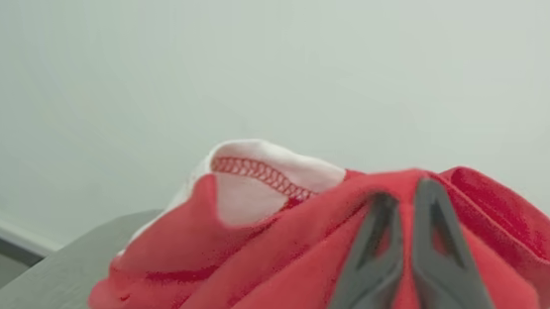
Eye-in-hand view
less depth (the point at (287, 64) vs the point at (527, 180)) - the point at (527, 180)
the point at (399, 67) depth - 473 millimetres
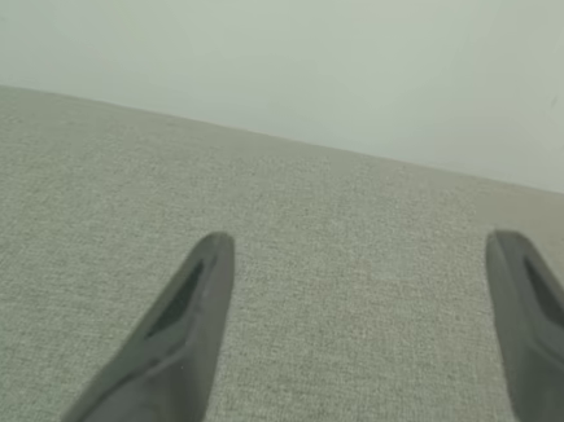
less depth (the point at (357, 211) vs the point at (43, 303)) - the point at (43, 303)
the point at (427, 174) depth - 452 millimetres
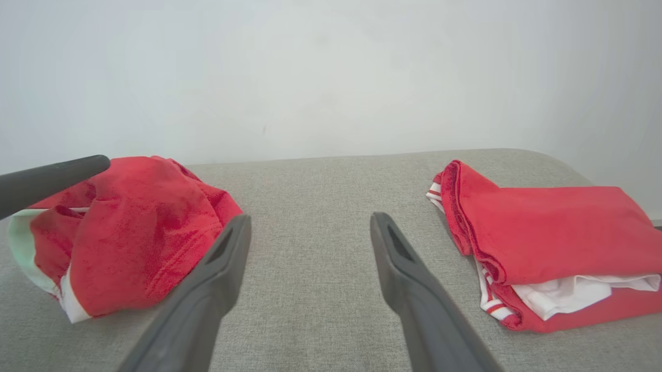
less depth (the point at (532, 68) vs the point at (306, 285)) - the point at (306, 285)
the point at (357, 188) depth - 364 millimetres
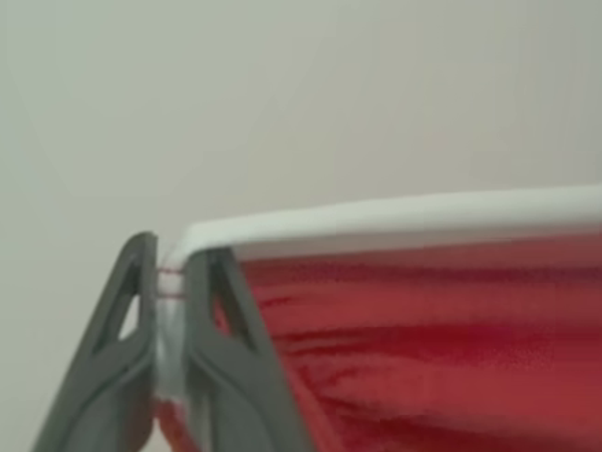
less depth (the point at (387, 113) vs the point at (162, 76)) - the point at (162, 76)
the point at (424, 109) depth - 373 millimetres
